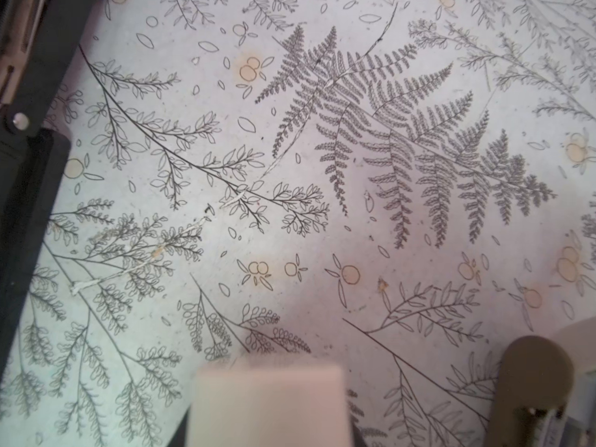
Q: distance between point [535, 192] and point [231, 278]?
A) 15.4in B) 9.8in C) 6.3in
C

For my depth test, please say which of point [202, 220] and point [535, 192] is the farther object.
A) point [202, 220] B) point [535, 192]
B

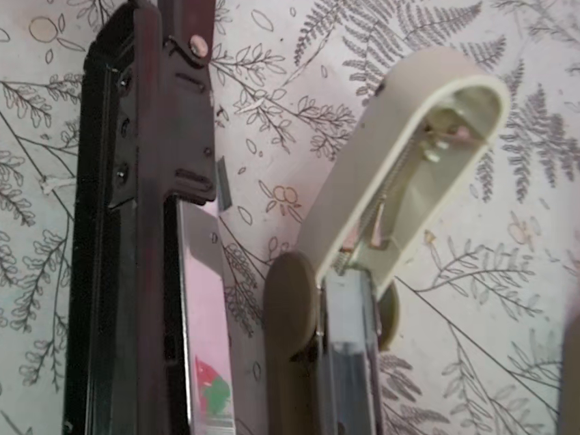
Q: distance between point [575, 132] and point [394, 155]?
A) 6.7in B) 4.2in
A

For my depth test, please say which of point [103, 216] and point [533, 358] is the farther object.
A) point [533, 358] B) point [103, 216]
A

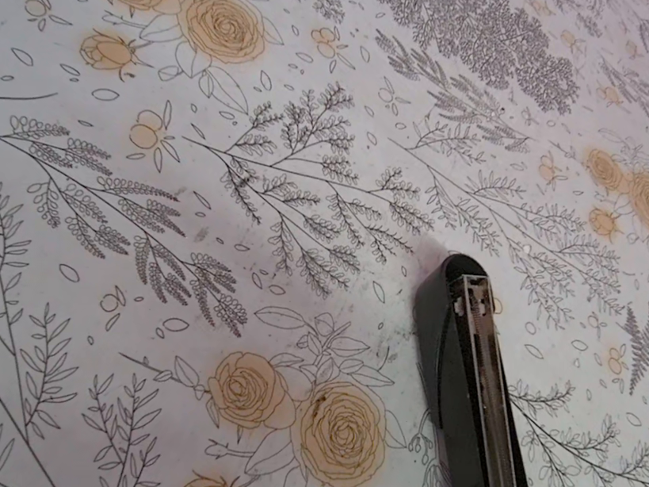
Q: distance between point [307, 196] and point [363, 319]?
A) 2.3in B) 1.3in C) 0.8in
A

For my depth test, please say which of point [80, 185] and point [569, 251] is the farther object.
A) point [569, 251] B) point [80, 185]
A

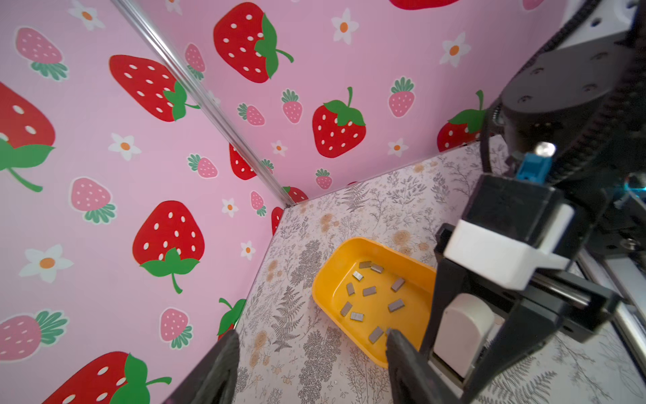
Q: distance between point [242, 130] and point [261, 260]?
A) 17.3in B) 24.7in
A

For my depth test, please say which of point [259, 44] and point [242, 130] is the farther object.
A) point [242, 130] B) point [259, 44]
A

